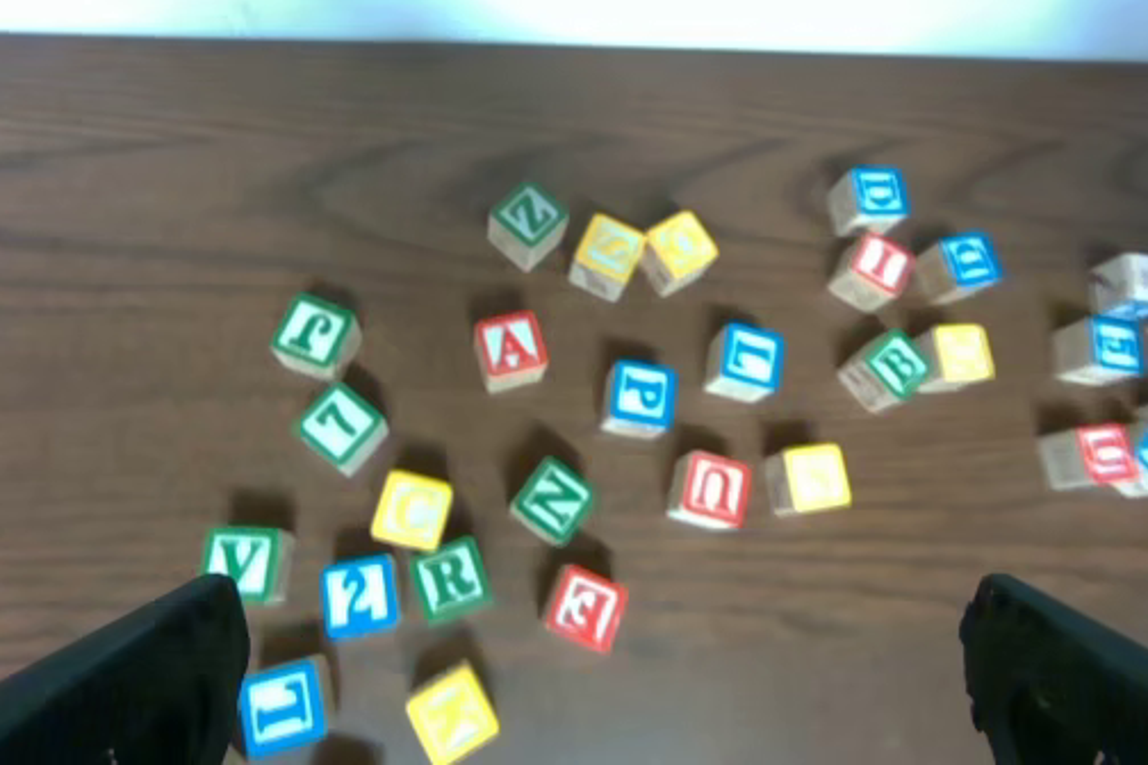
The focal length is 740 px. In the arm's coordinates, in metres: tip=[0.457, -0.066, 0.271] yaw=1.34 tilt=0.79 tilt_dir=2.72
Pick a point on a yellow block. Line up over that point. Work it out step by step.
Yellow block: pixel (413, 513)
Going straight down, the gripper lands at: (488, 604)
Error right in the image ≈ -0.036 m
Error up in the image ≈ 0.038 m
Image right, in the arm's axes = (cos(yaw), sin(yaw)) = (cos(1.34), sin(1.34)) = (0.229, 0.973)
Image up, in the arm's axes = (-sin(yaw), cos(yaw)) = (-0.973, 0.229)
Move = error right × image right + error up × image up = -0.036 × (0.229, 0.973) + 0.038 × (-0.973, 0.229) = (-0.045, -0.026) m
New position = tip + move = (0.457, -0.066) + (-0.045, -0.026) = (0.412, -0.092) m
Distance to move = √((-0.045)² + (-0.026)²) = 0.052 m
Lined up to begin with (within 0.02 m)? 0.052 ≥ 0.02, so no
